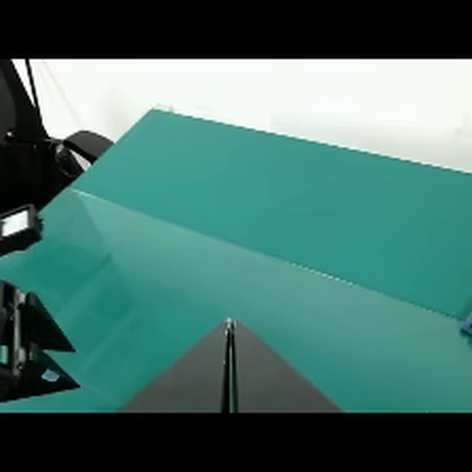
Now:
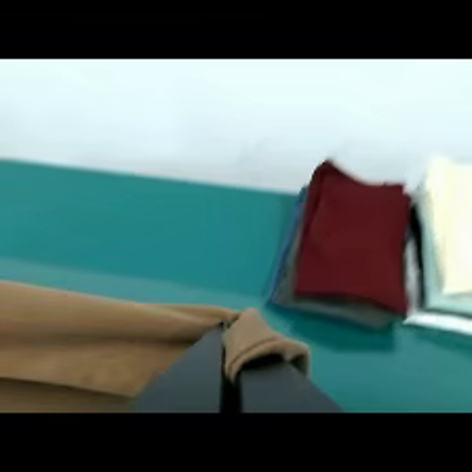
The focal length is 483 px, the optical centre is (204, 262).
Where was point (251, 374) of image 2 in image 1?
on the gripper
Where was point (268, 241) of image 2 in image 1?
out of view
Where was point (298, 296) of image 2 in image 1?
out of view
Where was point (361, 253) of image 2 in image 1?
out of view
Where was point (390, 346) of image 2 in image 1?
out of view
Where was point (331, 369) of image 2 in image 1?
out of view
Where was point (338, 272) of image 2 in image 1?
out of view
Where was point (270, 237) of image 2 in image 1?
out of view
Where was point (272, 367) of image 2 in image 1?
on the gripper
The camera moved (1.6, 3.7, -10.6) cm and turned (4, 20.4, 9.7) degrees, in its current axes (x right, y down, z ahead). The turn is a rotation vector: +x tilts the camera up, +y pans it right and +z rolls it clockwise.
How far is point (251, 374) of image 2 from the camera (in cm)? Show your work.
Same point in image 1: it moves with the camera, so can't triangulate
Estimated depth ≈ 12.7 cm
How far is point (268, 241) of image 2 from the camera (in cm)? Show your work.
Same point in image 1: out of view, so can't triangulate
Estimated depth ≈ 90.3 cm
